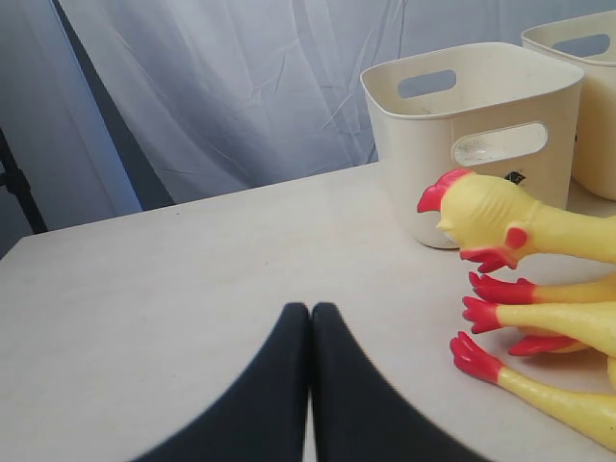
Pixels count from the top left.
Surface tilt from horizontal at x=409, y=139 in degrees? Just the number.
84
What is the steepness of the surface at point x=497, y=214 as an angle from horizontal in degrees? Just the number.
55
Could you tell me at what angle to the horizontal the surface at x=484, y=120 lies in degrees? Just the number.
85
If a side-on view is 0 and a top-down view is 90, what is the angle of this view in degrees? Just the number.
30
